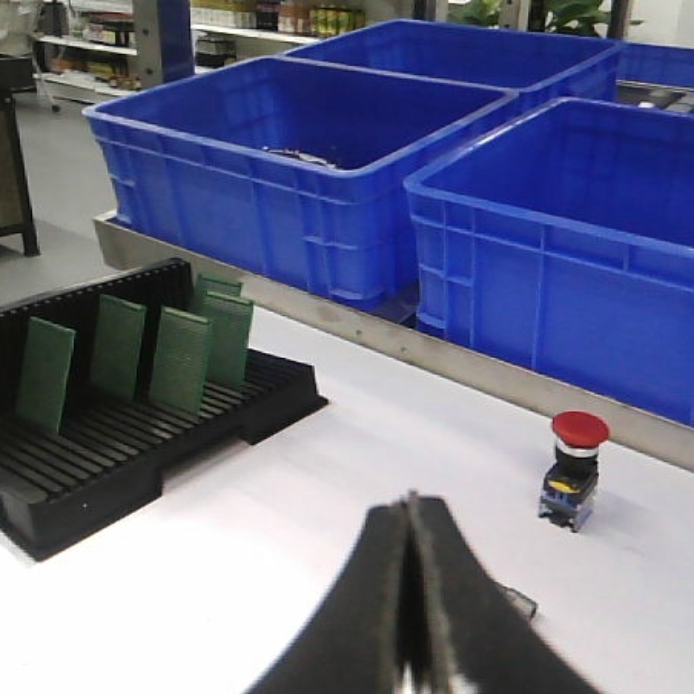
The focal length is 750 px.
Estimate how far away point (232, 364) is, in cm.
61.3
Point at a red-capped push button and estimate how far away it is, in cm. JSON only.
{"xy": [578, 429], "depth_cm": 50.7}
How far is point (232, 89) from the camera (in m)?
1.070
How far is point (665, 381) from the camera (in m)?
0.599
